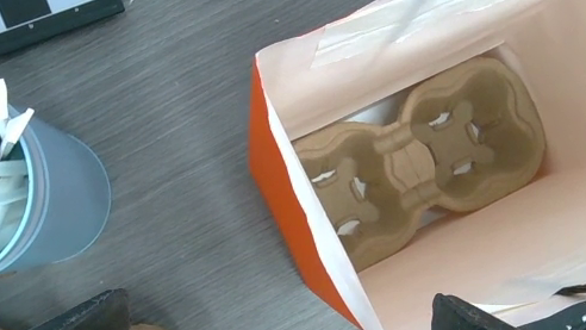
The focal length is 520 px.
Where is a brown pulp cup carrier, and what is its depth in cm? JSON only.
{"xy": [454, 157], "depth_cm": 43.3}
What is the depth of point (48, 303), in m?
0.410
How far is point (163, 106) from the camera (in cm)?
41.4
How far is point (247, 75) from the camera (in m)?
0.419
